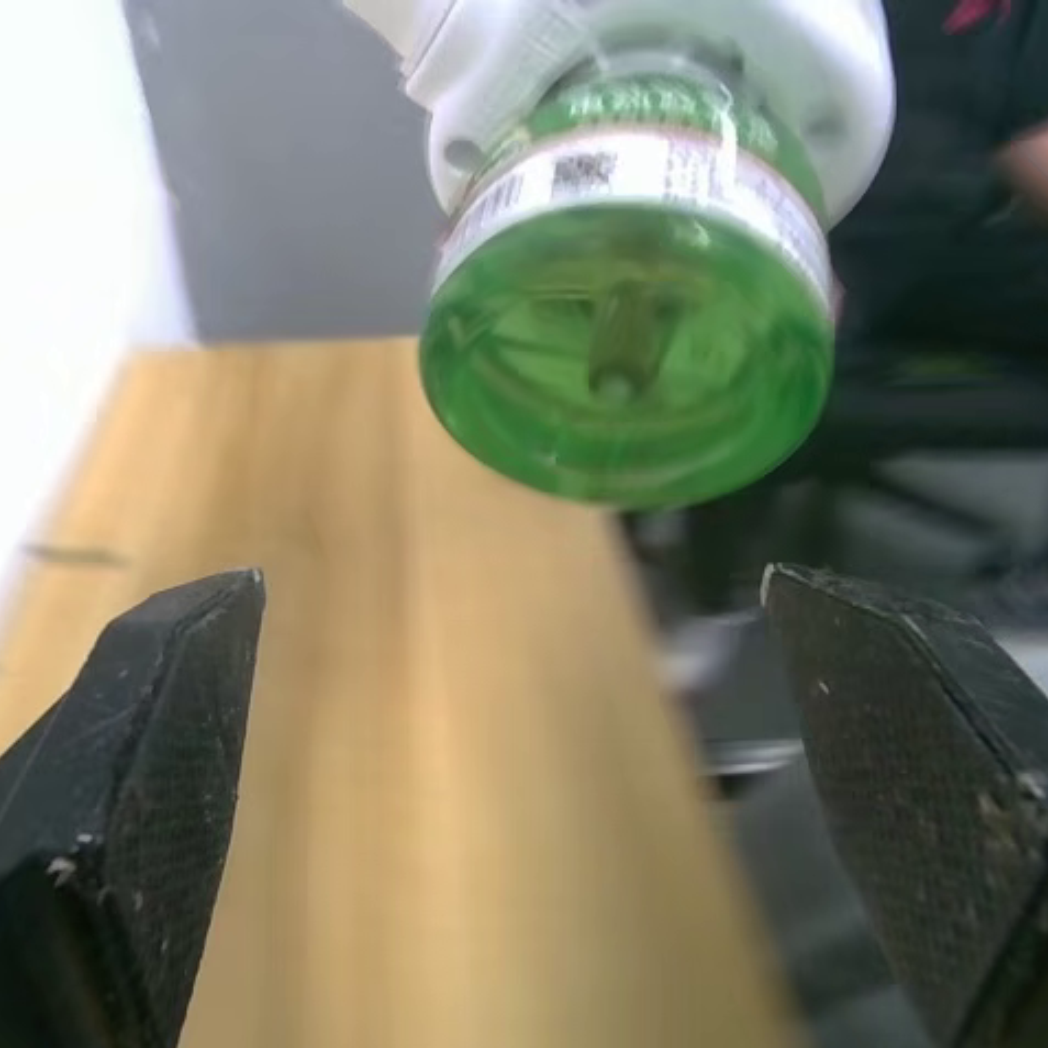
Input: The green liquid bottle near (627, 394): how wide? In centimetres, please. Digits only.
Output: 4.3
